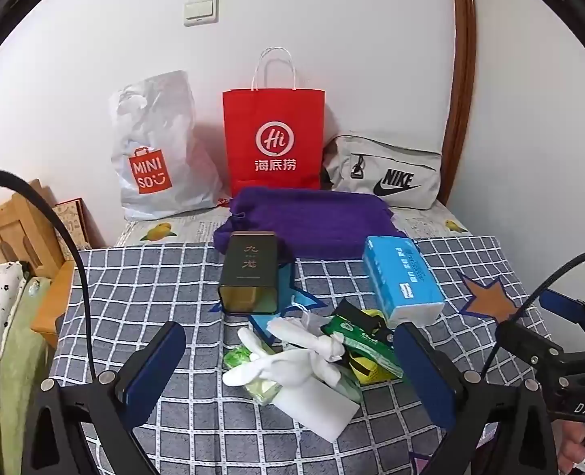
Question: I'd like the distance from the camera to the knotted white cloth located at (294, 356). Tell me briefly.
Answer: About 9.0 in.

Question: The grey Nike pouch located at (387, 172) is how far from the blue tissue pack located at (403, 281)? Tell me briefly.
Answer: Somewhere around 14.0 in.

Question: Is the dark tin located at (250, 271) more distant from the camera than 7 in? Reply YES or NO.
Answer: YES.

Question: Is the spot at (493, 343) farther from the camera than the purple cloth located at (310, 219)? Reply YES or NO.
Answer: NO.

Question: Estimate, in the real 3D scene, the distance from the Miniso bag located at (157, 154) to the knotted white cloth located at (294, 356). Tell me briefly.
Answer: Roughly 17.2 in in a straight line.

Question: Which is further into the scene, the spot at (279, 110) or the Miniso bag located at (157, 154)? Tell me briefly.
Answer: The spot at (279, 110).

